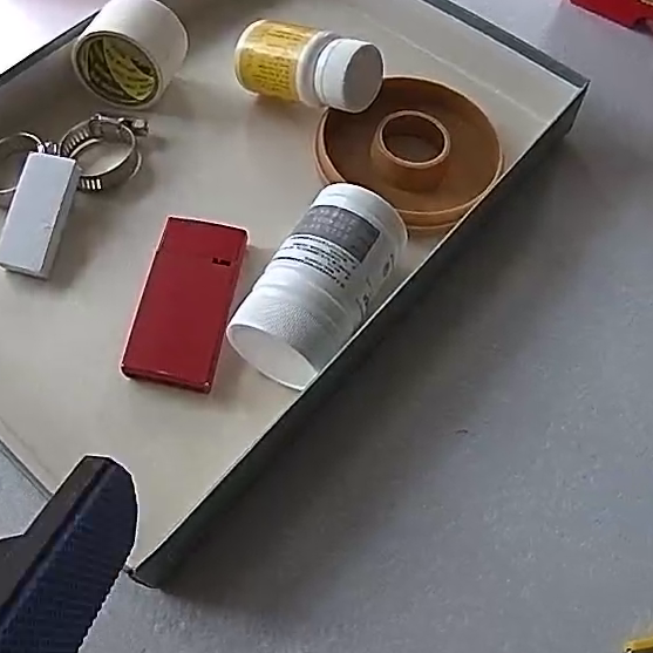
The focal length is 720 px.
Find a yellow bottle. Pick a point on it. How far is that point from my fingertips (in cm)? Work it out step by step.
Where the fingertips would meet: pixel (406, 464), depth ~ 12.9 cm
Yellow bottle: pixel (304, 65), depth ~ 29.6 cm
Forward = object depth - fingertip depth = 29.6 - 12.9 = 16.7 cm
Right of the fingertips ~ -4.2 cm
Down from the fingertips ~ -12.1 cm
Total distance = sqrt(forward**2 + right**2 + down**2) = sqrt(16.7**2 + (-4.2)**2 + (-12.1)**2) = 21.0 cm
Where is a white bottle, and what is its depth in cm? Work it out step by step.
Position in the image: (317, 277)
Edge pixels: (257, 371), (385, 201)
Size in pixels = sqrt((385 - 257)**2 + (371 - 201)**2) = 213 px
Physical size ~ 7.5 cm
Distance = focal length * physical size / size in pixels = 720 * 7.5 / 213 = 25.4 cm
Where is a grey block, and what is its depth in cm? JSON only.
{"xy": [36, 213], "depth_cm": 26.4}
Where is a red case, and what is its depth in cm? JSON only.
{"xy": [183, 303], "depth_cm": 25.9}
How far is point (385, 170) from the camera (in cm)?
30.7
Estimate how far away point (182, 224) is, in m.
0.28
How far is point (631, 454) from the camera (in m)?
0.26
